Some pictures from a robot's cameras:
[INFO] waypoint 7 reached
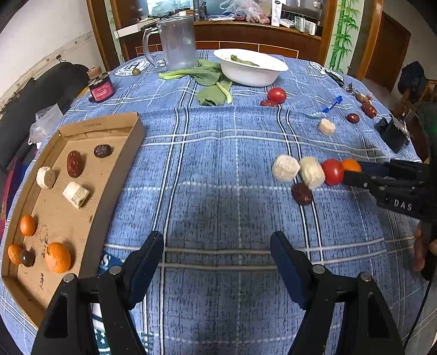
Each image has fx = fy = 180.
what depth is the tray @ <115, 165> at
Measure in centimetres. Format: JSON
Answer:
{"result_cm": 16.4}
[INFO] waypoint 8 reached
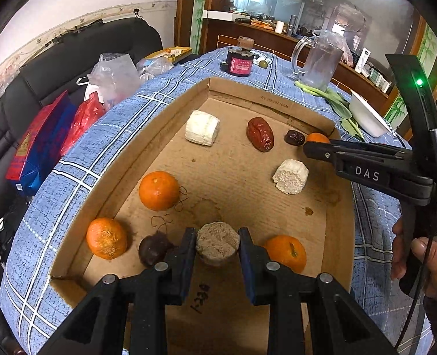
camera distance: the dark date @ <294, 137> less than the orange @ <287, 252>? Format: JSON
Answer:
{"result": false}
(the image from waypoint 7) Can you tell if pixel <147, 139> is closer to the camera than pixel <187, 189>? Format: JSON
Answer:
{"result": false}
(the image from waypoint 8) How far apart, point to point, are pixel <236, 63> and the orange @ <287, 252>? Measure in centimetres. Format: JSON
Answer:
{"result_cm": 35.6}
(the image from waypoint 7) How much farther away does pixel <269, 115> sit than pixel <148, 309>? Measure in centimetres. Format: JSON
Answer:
{"result_cm": 14.2}
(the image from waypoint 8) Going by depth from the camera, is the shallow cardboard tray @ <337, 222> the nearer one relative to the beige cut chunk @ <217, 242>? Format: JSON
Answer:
{"result": false}
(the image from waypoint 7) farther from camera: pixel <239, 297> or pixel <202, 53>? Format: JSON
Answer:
{"result": "pixel <202, 53>"}
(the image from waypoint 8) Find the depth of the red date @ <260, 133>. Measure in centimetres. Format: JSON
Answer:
{"result_cm": 19.0}
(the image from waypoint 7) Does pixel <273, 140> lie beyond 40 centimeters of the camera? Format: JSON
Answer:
{"result": false}
